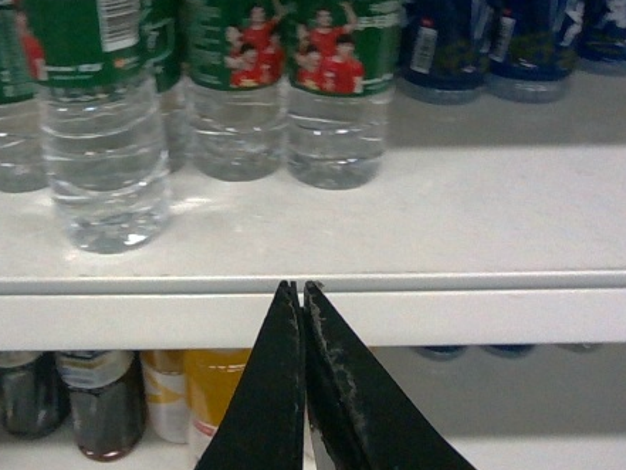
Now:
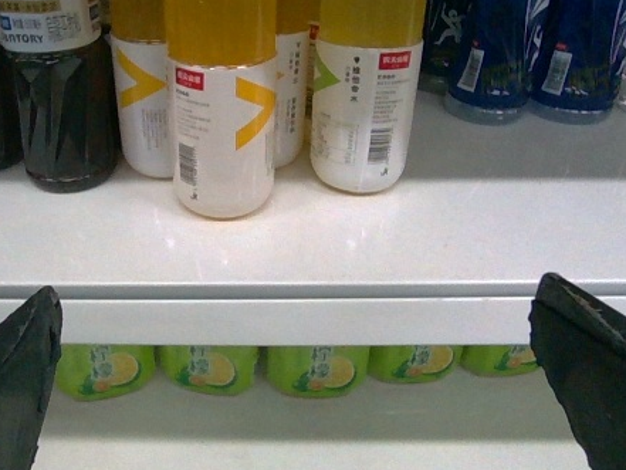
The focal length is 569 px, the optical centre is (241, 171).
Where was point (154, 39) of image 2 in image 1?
[175, 373]
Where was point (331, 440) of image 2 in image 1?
out of view
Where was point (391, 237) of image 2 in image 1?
out of view
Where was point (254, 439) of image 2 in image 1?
out of view
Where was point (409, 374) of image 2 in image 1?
out of view
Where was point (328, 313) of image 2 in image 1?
out of view
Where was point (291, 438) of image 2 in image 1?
out of view
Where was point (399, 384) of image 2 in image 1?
out of view
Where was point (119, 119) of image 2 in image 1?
[148, 408]
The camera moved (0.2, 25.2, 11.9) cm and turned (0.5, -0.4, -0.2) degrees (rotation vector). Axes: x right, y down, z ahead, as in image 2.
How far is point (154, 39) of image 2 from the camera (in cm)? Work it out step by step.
In image 1: (175, 373)
Lens distortion: small
Without the rotation = (175, 373) rotated by (-0.5, 0.4, 0.2) degrees = (178, 378)
Shift in y = 378 - 39 = 339 px
Pixels from centre = 378 - 171 = 207 px
Depth = (focal length × move down - pixels from centre × move ahead) / shift = (569 × 25.2 - 207 × 11.9) / 339 = (14338.8 - 2463.3) / 339 = 11875.5 / 339 = 35.0 cm
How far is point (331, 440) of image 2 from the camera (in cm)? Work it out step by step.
In image 1: out of view, so can't triangulate
Depth by eye ≈ 51.3 cm
